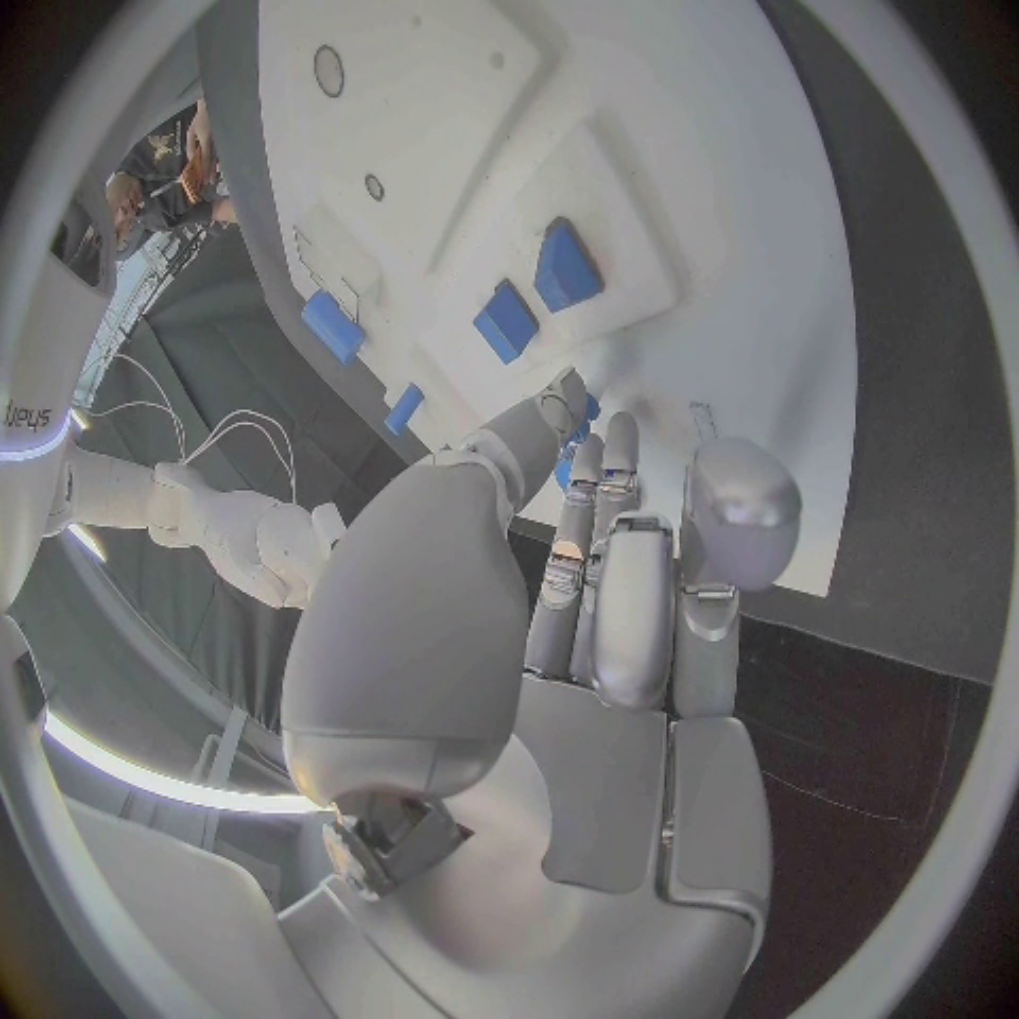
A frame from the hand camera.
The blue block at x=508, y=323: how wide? 2.0 centimeters
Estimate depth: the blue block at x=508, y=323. 10.5 centimeters
